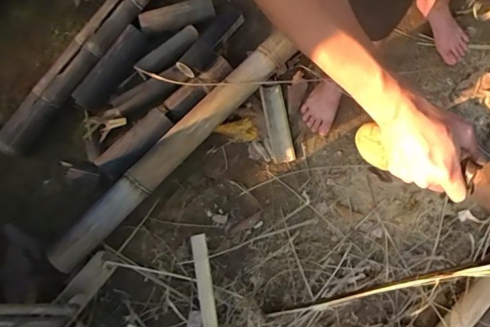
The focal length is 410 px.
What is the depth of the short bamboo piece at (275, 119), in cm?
122.4
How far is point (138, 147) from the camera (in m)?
1.175
